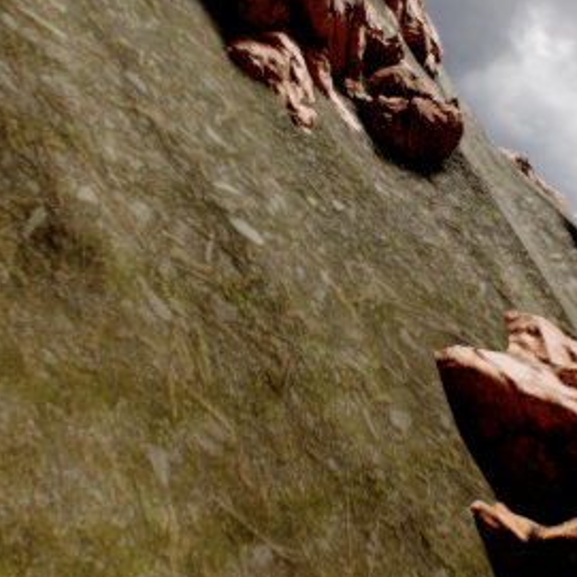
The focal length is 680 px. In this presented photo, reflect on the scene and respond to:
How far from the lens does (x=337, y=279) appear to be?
91.9 ft

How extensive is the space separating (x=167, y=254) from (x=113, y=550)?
9.07m

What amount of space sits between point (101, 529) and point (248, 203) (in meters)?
14.3

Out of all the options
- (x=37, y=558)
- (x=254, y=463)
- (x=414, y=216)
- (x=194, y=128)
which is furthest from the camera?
(x=414, y=216)

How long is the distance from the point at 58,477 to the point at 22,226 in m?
6.14

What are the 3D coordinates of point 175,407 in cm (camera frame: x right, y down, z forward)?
(-278, 287, 1814)

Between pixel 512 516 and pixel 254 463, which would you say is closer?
pixel 254 463

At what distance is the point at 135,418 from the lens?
17.0 metres

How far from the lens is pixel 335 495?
66.2 feet

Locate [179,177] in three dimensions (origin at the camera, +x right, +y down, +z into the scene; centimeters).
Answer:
(-370, -397, 2367)

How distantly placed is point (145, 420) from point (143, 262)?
4867mm

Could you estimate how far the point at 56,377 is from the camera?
15.6 metres

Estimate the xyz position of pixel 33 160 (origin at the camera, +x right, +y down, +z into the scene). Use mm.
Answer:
(-6613, -3452, 18072)

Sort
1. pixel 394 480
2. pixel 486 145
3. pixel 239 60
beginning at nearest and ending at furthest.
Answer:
1. pixel 394 480
2. pixel 239 60
3. pixel 486 145

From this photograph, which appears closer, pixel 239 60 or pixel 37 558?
pixel 37 558

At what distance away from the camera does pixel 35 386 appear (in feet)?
49.2

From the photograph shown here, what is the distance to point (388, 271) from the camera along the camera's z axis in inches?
1232

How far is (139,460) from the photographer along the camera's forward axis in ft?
53.8

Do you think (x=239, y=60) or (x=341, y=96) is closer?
(x=239, y=60)

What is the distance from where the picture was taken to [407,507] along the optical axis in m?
21.6

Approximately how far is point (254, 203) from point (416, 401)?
382 inches

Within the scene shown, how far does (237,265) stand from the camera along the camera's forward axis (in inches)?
919

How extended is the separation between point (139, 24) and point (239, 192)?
8825 millimetres
